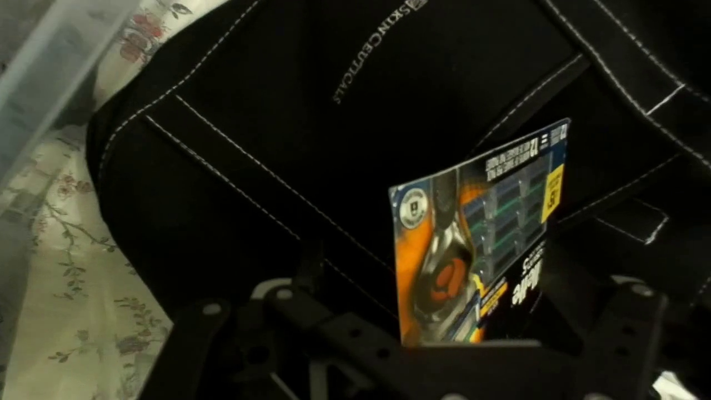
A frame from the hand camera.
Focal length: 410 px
black bag pixel: [266, 145]
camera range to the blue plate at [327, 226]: not in the image
dist the surface at [546, 138] to the surface at [386, 45]: 110 mm
